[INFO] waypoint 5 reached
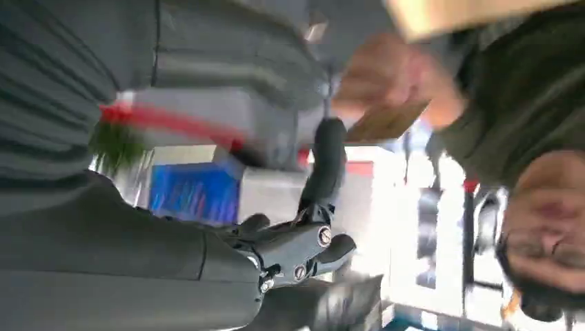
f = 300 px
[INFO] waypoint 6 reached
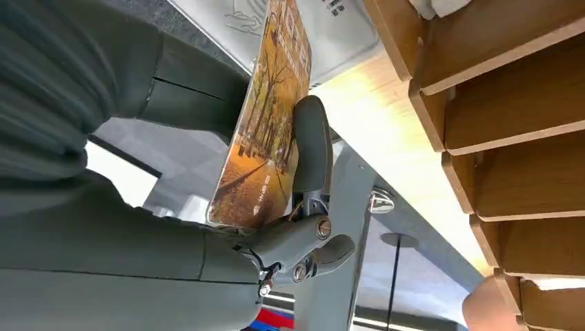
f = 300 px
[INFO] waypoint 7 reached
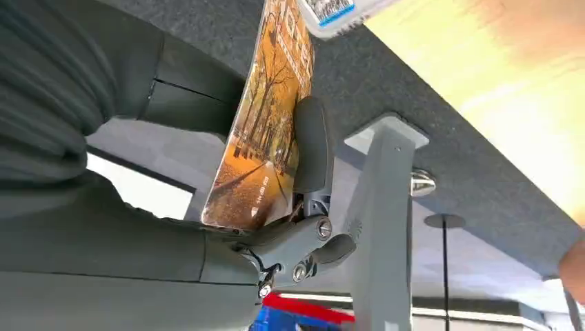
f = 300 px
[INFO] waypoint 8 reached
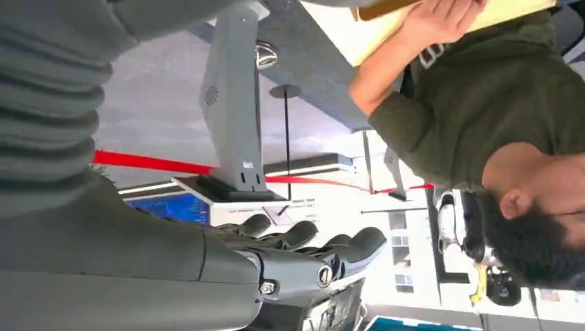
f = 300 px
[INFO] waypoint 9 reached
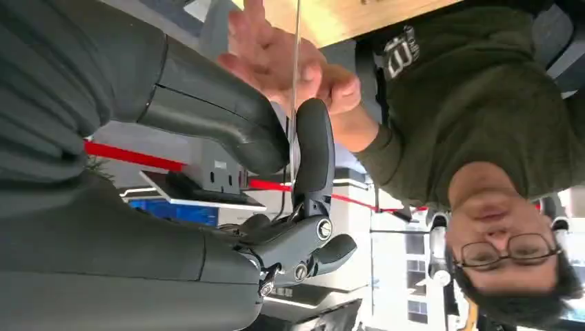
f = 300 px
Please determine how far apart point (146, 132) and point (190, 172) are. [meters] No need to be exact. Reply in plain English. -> As the crow flies, point (146, 132) to point (190, 172) is 2.6 meters.
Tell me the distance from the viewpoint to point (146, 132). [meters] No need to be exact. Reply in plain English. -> Point (146, 132) lies at roughly 3.6 meters from the camera.
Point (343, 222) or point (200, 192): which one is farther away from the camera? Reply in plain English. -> Between point (200, 192) and point (343, 222), the one that lies farther from the camera is point (343, 222).
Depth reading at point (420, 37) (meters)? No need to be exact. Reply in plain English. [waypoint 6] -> Point (420, 37) lies at roughly 0.1 meters from the camera.
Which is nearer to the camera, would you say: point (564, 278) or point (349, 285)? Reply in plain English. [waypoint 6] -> Point (564, 278) and point (349, 285) differ in depth, and the closer of them is point (564, 278).
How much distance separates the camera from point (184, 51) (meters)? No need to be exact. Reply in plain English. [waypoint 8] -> The picture puts point (184, 51) at a depth of 2.0 meters.
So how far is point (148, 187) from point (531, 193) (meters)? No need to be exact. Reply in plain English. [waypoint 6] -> Straight-line distance, point (148, 187) to point (531, 193): 2.9 meters.
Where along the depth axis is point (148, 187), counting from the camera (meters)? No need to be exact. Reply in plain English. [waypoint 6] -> Measured from the camera, point (148, 187) is 2.6 meters away.
